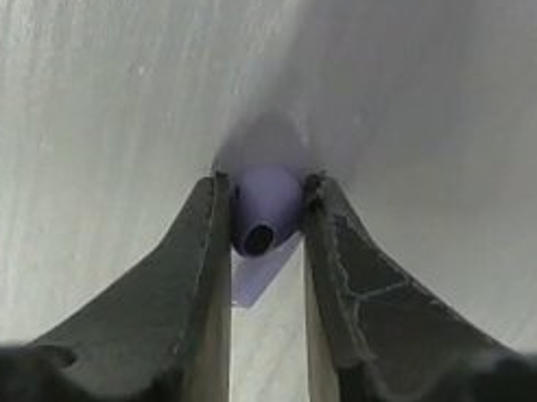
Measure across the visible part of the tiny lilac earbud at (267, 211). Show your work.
Physical size ≈ 1.5 cm
Edges: (267, 167), (267, 252)
Size in pixels = 252 - 167 = 85 px
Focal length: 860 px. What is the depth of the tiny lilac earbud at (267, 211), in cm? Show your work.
Distance = focal length * physical size / size in pixels = 860 * 1.5 / 85 = 15.2 cm
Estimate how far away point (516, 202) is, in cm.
14.9
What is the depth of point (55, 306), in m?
0.167
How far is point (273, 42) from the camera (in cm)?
13.6
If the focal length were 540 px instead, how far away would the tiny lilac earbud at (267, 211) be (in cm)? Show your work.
Distance = focal length * physical size / size in pixels = 540 * 1.5 / 85 = 9.5 cm
